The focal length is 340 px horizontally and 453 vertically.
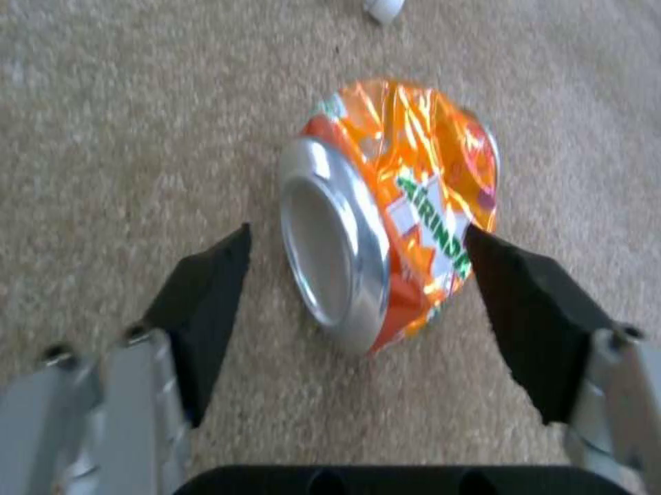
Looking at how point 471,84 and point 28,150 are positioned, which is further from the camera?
point 471,84

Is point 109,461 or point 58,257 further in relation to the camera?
point 58,257

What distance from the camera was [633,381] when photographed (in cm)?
7.0

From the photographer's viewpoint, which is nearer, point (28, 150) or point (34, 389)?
point (34, 389)

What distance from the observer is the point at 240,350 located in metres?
0.14

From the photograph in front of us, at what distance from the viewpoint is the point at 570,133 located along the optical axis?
1.071 ft

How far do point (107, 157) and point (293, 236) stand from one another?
3.27 inches

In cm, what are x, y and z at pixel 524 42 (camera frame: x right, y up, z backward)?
(20.9, 16.6, -35.8)

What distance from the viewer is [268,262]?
155 millimetres

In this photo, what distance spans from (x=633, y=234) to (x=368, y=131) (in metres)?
0.31

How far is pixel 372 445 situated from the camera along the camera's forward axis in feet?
0.48

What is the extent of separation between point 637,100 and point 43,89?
619 mm

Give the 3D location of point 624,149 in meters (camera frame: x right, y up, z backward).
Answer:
(0.323, 0.081, -0.366)

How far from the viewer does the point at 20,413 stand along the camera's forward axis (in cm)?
6.4

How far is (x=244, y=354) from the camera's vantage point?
0.14 metres

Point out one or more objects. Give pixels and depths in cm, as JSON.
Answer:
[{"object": "can", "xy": [392, 206], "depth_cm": 13.5}]

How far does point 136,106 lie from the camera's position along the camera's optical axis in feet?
0.51

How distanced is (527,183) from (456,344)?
14.4cm
